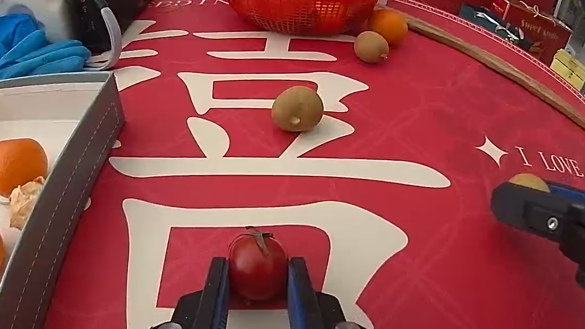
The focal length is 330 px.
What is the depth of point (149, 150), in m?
0.175
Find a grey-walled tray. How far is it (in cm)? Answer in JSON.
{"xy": [93, 152], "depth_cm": 15.3}
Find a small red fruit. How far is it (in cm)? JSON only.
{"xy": [258, 268], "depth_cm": 11.2}
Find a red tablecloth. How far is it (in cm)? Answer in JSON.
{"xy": [452, 88], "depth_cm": 22.4}
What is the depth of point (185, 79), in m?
0.221
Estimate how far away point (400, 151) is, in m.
0.176
